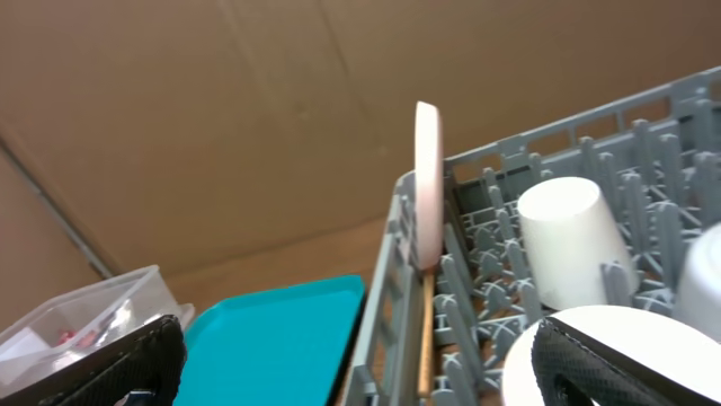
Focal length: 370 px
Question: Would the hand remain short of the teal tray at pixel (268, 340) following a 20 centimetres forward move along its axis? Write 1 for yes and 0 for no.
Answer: 1

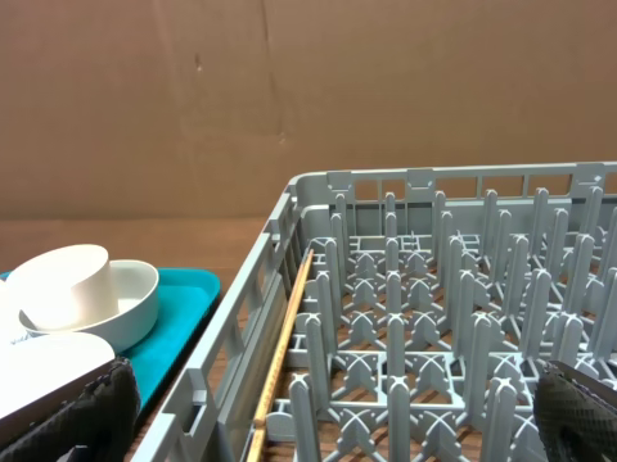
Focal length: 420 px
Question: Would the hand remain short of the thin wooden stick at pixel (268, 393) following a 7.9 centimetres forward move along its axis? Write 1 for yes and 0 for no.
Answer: 1

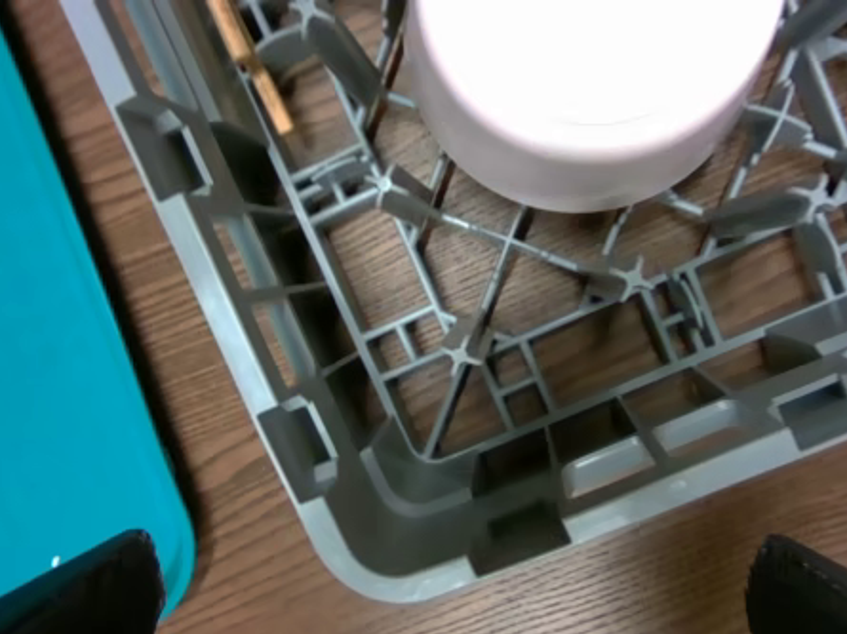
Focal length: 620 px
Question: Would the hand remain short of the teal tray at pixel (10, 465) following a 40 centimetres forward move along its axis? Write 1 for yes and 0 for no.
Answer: 0

